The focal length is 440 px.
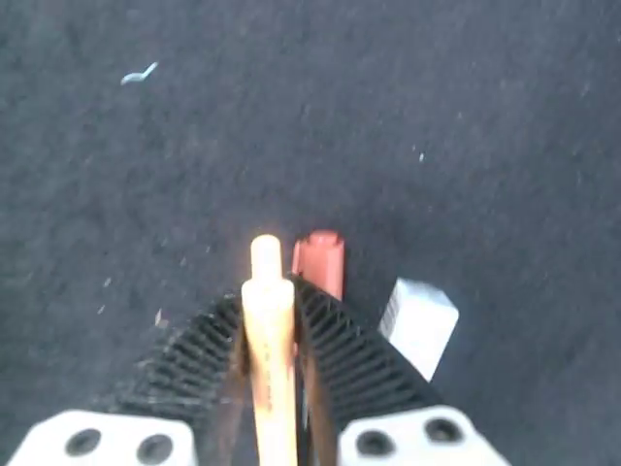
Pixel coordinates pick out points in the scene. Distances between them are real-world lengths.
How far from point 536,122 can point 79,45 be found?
12.8cm

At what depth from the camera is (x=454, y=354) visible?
14.9cm

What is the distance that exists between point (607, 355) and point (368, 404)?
0.114 meters

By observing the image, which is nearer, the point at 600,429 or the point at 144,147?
the point at 144,147

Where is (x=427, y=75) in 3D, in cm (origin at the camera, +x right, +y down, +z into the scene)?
(3.4, -4.3, 12.4)

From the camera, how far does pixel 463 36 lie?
0.397ft

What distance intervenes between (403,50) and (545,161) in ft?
0.178

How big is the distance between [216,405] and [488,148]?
102 mm

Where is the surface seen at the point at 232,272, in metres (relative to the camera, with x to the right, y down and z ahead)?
(-0.023, 0.014, 0.137)

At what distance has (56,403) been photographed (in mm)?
146

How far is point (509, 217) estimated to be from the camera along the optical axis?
0.137m

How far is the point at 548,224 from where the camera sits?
0.452ft

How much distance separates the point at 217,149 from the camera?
4.96 inches

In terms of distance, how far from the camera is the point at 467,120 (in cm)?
12.8

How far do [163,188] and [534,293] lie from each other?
0.121 meters

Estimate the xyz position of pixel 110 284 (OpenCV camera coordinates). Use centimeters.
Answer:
(-6.0, 1.7, 13.5)

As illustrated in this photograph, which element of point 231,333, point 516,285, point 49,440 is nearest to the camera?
point 49,440

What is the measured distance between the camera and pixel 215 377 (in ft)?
0.302

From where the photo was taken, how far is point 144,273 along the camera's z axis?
13.5cm

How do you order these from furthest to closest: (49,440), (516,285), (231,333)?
(516,285) → (231,333) → (49,440)

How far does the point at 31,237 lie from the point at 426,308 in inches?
4.69

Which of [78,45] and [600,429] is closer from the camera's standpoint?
[78,45]

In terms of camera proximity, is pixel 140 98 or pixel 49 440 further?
pixel 140 98
